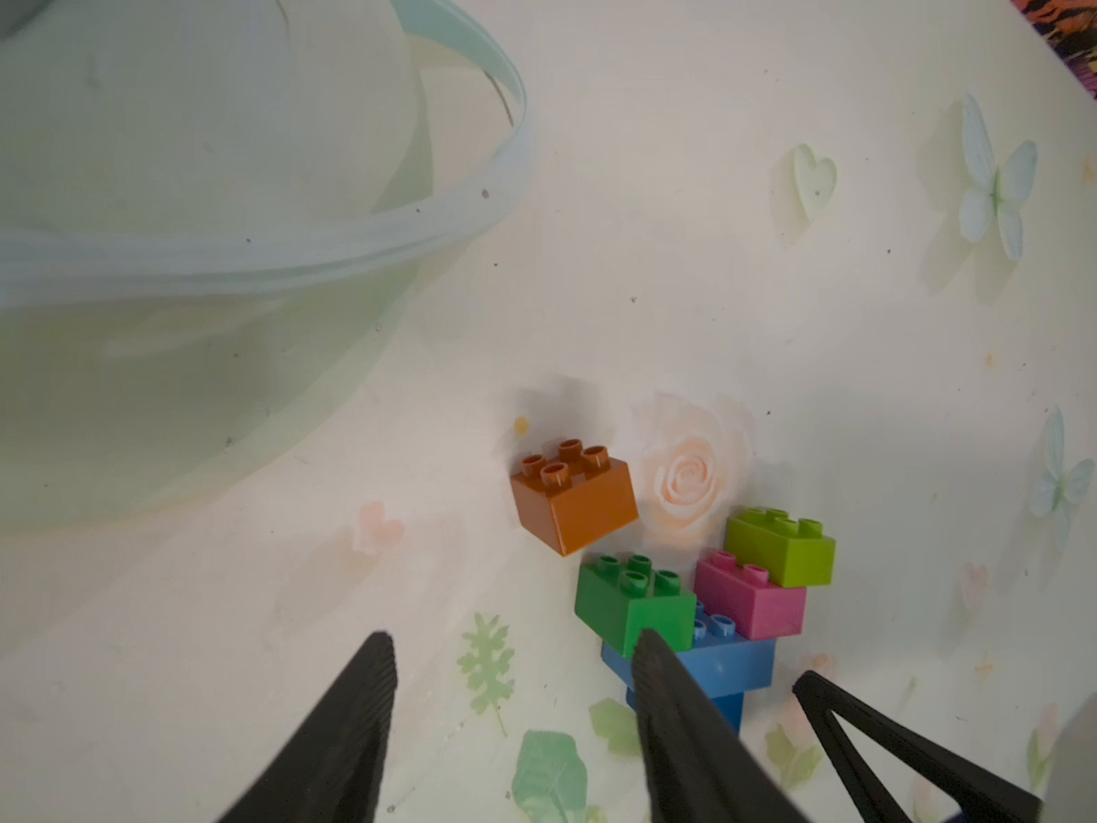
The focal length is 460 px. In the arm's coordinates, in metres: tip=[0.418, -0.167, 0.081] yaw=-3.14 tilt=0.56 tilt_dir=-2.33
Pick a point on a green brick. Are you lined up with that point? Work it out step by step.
Green brick: at (630, 598)
Going straight down, the gripper lands at: (432, 533)
Offset right in the image ≈ 0.066 m
Offset up in the image ≈ -0.022 m
Image right, in the arm's axes = (cos(yaw), sin(yaw)) = (cos(-3.14), sin(-3.14)) = (-1.000, -0.002)
Image up, in the arm's axes = (-sin(yaw), cos(yaw)) = (0.002, -1.000)
Move = offset right × image right + offset up × image up = 0.066 × (-1.000, -0.002) + (-0.022) × (0.002, -1.000) = (-0.066, 0.022) m
Goal = tip + move = (0.418, -0.167) + (-0.066, 0.022) = (0.352, -0.145) m
Length of the move = √((-0.066)² + 0.022²) = 0.070 m
Lined up (within 0.02 m)? 0.070 ≥ 0.02, so no
